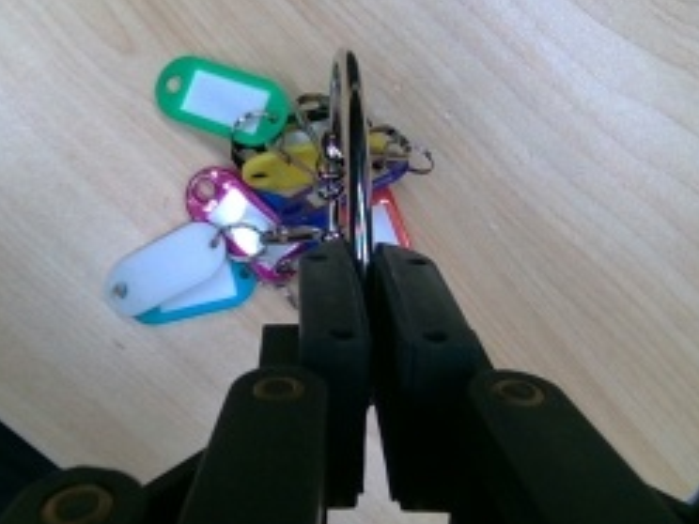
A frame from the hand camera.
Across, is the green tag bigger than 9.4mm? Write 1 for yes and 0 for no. 1
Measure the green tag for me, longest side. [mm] 45mm
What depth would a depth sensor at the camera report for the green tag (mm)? 203mm
